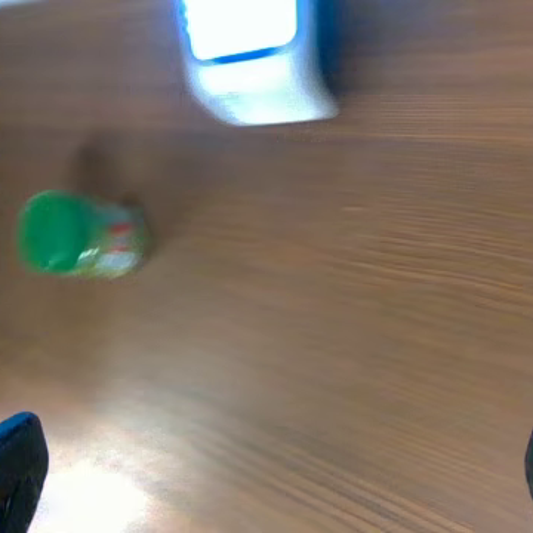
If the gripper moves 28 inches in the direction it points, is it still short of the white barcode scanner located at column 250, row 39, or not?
nope

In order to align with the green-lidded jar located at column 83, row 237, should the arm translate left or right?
Left.

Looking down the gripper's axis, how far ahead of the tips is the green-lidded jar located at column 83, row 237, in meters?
The green-lidded jar located at column 83, row 237: 0.287 meters.

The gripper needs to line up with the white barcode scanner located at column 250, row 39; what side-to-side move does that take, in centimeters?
2.3 centimeters to the left.

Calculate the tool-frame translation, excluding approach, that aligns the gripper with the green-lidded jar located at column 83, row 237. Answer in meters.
It's 0.161 meters to the left and 0.069 meters down in the gripper's frame.

